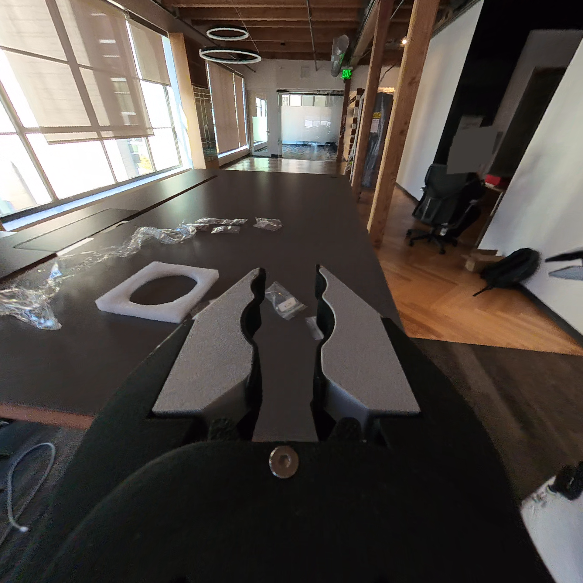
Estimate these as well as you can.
depth check: point 200,172 vs point 456,121, which is farther
point 456,121
depth check: point 430,368 vs point 142,184, which is farther
point 142,184
depth check: point 293,276 vs point 510,170, which is farther
point 510,170
what depth is point 30,9 at
[centimetres] Roughly is fine.
282 centimeters
